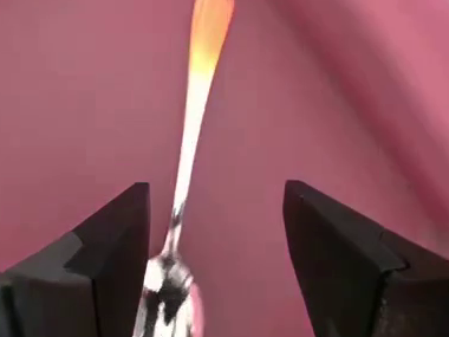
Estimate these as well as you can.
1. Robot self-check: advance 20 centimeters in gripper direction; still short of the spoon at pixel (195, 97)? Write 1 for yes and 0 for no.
0
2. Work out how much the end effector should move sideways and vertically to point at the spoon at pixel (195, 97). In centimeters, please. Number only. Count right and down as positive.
[-0.2, -0.9]
